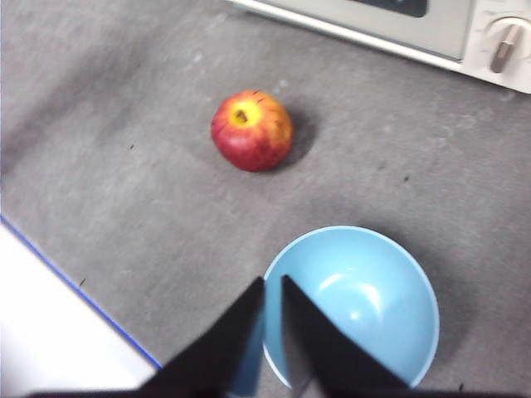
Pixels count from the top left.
How far must I push the gripper forward so the fingertips line up with the bowl @ (352, 305)? -> 15 cm
Along the gripper's pointing direction, would the oven @ (431, 28) lie beyond a 11 cm advance? (Y/N) -> Y
Can you tell me the distance from the gripper's fingers to the apple @ (252, 130)? -> 22 cm
Robot, how far up or down in your own frame do you need to shift to line up with the bowl @ (352, 305)? -> Down 12 cm
